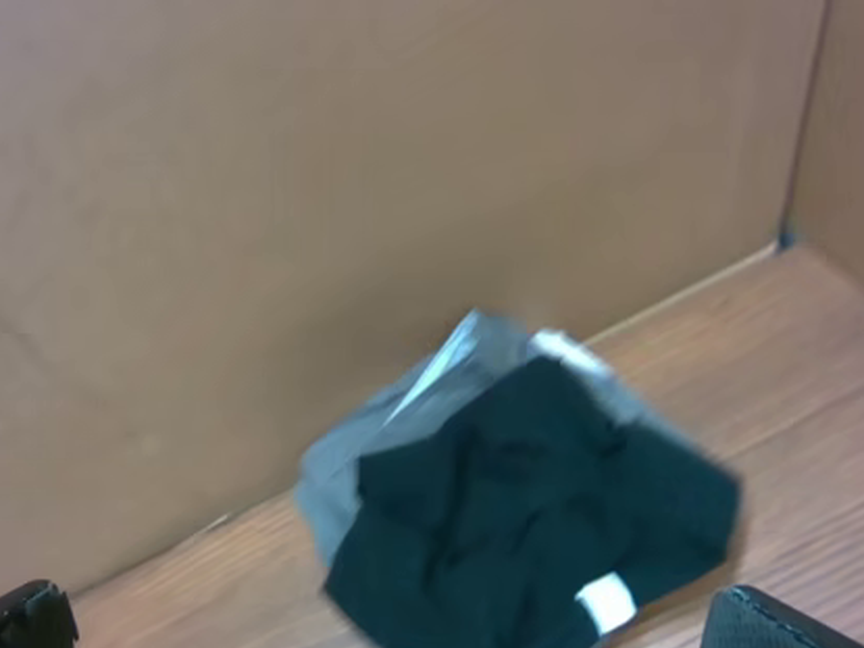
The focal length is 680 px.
**Question:** 20 inches wide hole, the black fabric near x=544, y=499 pass or not
**Answer:** Yes

**Question:** If I'm looking through this camera, how far away is the white label near x=604, y=596? Report lengths in inches.
**Answer:** 19.1 inches

**Question:** How much distance separates the camera from the black fabric near x=544, y=499? Report lengths in inches.
**Answer:** 20.3 inches

